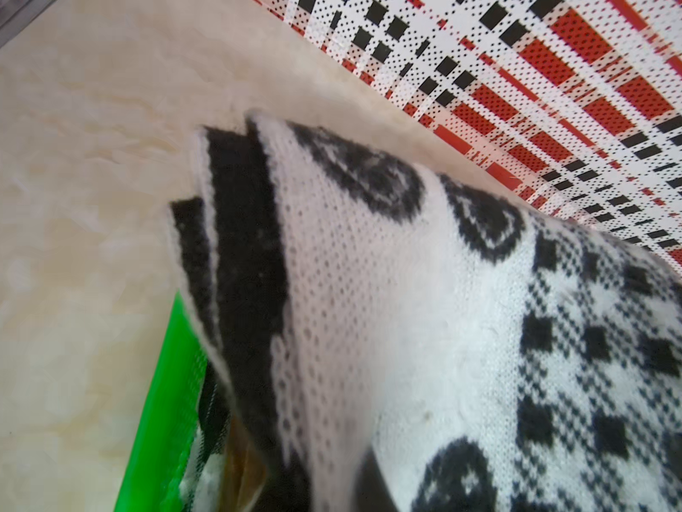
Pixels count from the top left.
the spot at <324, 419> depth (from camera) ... 69 mm.
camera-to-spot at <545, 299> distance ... 147 mm.
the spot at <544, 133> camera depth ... 438 mm.
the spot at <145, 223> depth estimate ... 241 mm.
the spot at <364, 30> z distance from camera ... 367 mm.
